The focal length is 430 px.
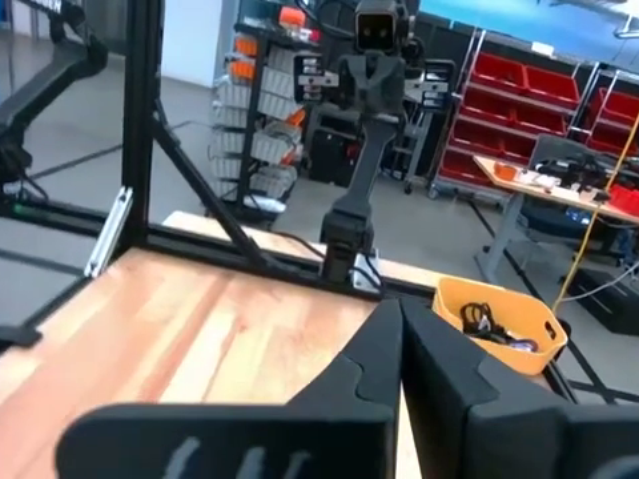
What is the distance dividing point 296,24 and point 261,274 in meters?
2.47

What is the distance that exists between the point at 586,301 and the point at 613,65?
2.77m

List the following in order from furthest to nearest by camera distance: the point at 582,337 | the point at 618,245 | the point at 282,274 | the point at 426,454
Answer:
1. the point at 618,245
2. the point at 582,337
3. the point at 282,274
4. the point at 426,454

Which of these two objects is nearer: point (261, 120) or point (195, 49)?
point (261, 120)

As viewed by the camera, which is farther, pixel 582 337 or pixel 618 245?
pixel 618 245

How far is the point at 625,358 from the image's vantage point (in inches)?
91.13

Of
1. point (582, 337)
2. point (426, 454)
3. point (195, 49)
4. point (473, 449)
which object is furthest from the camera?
point (195, 49)

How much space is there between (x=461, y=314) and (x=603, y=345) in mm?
2272

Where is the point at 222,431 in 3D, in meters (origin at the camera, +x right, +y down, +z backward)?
(-0.008, 0.016, -0.036)

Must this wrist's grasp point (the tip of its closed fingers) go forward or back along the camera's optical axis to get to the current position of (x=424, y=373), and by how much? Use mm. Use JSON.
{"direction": "back", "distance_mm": 31}

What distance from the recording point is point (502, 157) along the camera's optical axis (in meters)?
4.20

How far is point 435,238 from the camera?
340.7 centimetres

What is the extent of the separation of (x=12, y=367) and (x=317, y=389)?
554mm

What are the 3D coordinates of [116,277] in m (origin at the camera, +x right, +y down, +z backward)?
(-0.306, 0.058, -0.676)

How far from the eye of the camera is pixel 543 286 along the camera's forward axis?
2.96 metres

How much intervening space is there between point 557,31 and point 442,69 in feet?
15.28

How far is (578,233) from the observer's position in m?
3.06

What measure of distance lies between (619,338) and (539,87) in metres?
2.55

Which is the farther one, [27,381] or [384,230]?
[384,230]

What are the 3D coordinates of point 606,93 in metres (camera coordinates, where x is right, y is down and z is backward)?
(2.806, -1.429, -3.964)

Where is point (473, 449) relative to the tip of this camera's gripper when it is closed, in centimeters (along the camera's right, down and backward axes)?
(0.0, 0.8, 5.4)

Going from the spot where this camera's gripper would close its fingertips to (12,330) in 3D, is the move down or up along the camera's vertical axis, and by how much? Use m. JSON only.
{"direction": "down", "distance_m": 0.088}

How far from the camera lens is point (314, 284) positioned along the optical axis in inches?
29.88

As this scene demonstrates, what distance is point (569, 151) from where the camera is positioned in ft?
8.64

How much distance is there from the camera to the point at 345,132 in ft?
12.73

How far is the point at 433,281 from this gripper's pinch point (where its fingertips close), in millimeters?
776

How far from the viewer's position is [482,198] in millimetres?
4513
